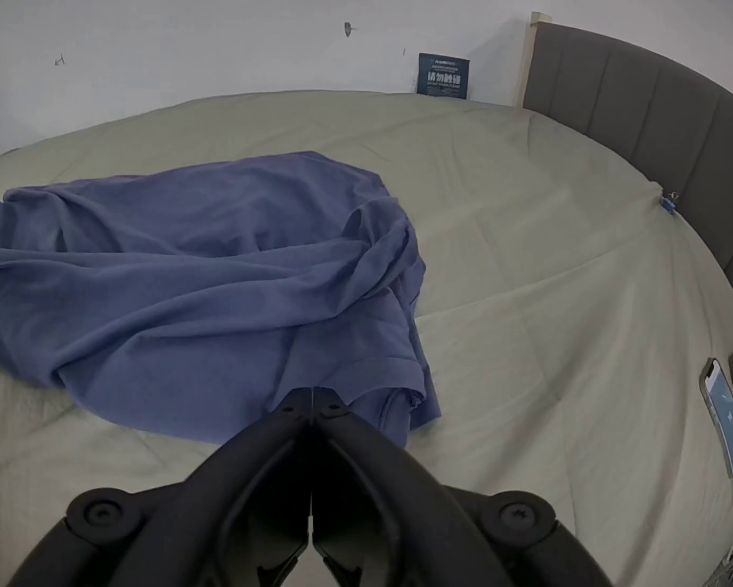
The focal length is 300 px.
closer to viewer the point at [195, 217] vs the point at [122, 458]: the point at [122, 458]
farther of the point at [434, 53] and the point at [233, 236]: the point at [434, 53]
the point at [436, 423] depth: 0.168m
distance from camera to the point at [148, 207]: 0.231m
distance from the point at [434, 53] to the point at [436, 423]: 0.989m
